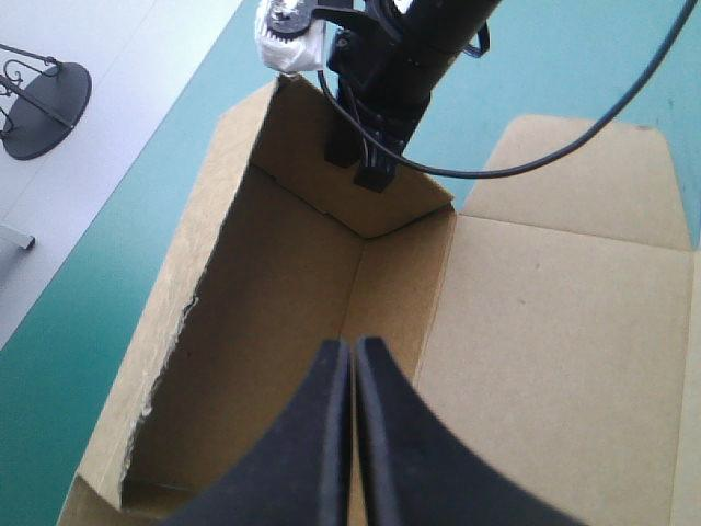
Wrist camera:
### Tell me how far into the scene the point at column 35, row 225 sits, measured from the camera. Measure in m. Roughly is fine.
2.44 meters.

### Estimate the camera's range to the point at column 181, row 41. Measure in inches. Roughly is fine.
It's about 100 inches away.

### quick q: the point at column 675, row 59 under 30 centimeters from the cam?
No.

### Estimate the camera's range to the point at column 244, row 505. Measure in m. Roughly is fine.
0.06 meters from the camera.

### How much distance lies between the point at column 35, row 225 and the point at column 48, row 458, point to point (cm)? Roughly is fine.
Looks like 214 centimeters.

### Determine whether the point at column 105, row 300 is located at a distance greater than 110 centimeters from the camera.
No.

